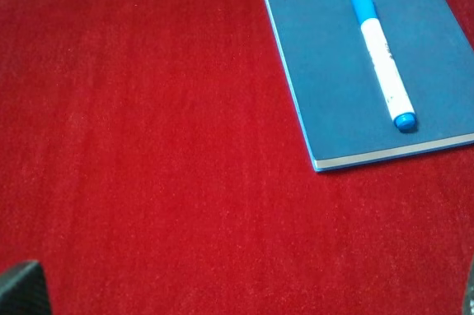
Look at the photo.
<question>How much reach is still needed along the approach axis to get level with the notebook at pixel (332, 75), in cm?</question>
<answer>approximately 30.8 cm</answer>
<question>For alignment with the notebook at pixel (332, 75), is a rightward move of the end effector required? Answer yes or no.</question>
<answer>yes</answer>
